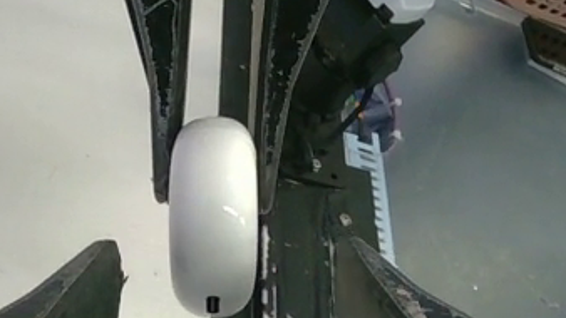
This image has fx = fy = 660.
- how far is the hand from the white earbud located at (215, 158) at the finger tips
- 0.021 m
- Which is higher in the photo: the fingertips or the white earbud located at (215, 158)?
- the white earbud located at (215, 158)
